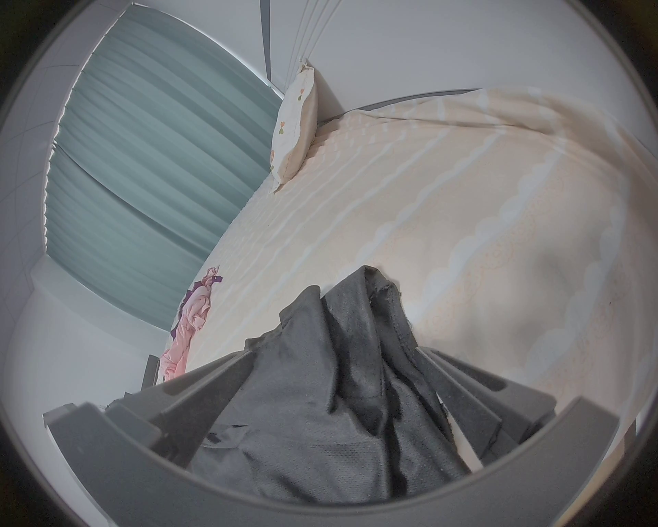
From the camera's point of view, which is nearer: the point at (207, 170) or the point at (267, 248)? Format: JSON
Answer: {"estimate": "point at (267, 248)"}
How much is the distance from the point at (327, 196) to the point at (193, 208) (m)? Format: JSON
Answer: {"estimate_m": 1.659}
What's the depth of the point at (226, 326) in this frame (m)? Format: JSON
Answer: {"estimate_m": 0.333}
